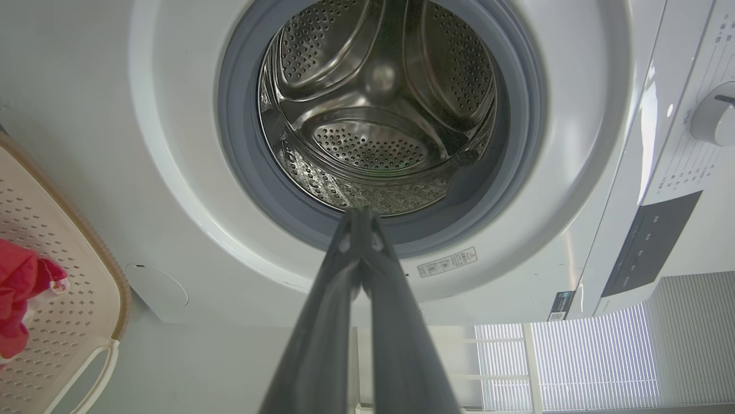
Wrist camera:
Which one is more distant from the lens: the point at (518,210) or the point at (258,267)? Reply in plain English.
The point at (258,267) lies farther out.

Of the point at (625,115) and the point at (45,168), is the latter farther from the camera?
yes

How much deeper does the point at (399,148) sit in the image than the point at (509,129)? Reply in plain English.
0.453m.

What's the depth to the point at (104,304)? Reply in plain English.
Depth: 0.355m.

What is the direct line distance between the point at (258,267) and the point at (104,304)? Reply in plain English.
Roughly 0.195m.

